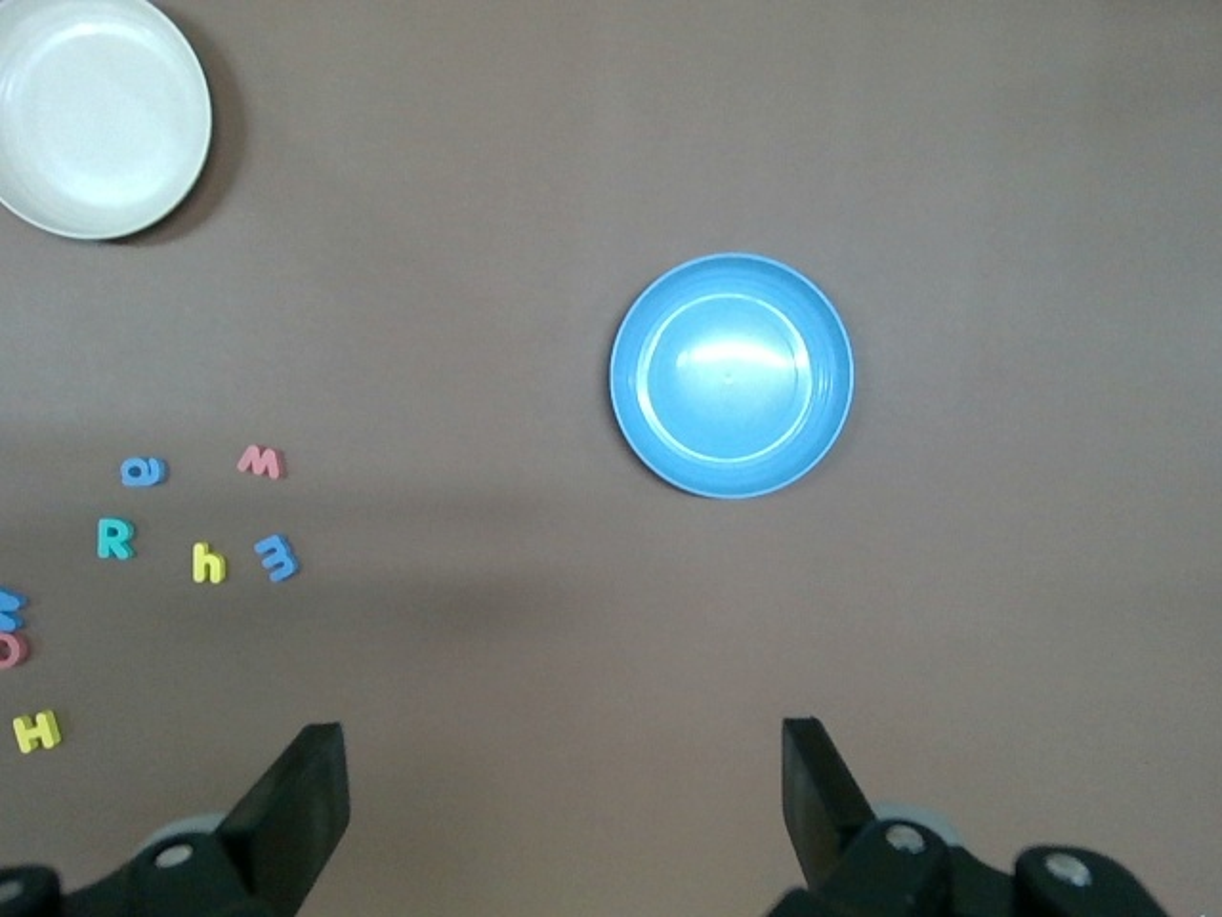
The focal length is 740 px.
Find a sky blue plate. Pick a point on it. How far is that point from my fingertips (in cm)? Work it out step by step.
Where the fingertips would meet: pixel (566, 730), depth ≈ 16.4 cm
Sky blue plate: pixel (732, 354), depth ≈ 61.2 cm
Ahead = object depth - fingertip depth = 61.2 - 16.4 = 44.8 cm
Right of the fingertips ≈ 10.7 cm
Down from the fingertips ≈ -14.8 cm
Total distance = √(ahead² + right² + down²) = √(44.8² + 10.7² + (-14.8)²) = 48.4 cm
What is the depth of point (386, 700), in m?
0.64
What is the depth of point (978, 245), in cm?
60.8
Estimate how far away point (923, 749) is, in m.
0.65
